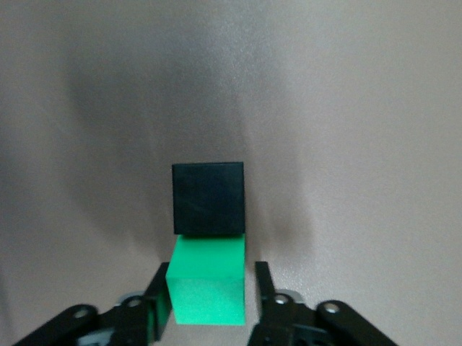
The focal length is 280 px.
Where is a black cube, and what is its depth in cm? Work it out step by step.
Position in the image: (208, 198)
Edge pixels: (207, 163), (209, 236)
Span in pixels = sqrt((209 - 207)**2 + (236 - 163)**2) = 73 px
Real span ~ 3.5 cm
Distance = focal length * real span / span in pixels = 280 * 3.5 / 73 = 13.4 cm
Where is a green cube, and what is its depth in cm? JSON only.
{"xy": [208, 285], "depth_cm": 12.4}
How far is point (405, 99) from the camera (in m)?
0.16
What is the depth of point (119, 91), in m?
0.17
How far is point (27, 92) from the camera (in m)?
0.17
